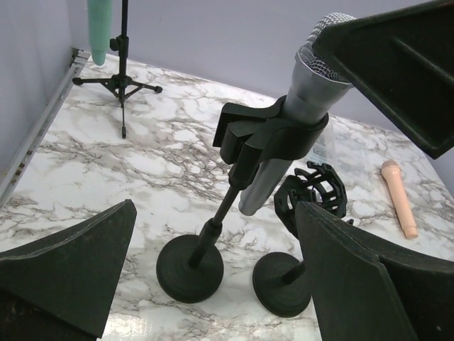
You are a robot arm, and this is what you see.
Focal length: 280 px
(1) For someone being photographed and looking back at this camera, is the empty shock mount seen at 316,187 on their left or right?
Solution: left
(2) Would the microphone seen at 312,93 survive a crop that discards the right half of the image?
Solution: no
(3) Sorting objects by depth in ascending order, with depth measured from the camera, which comes first, the clip seen at 273,136 or the empty shock mount seen at 316,187?
Solution: the clip
(4) Assuming they are the same real size, which would fill less of this camera's frame, the microphone seen at 312,93 or the empty shock mount seen at 316,187?
Solution: the empty shock mount
(5) If the empty shock mount seen at 316,187 were pushed farther away from the gripper in the camera view, which side of the gripper would it end up on, right or left?
Solution: right
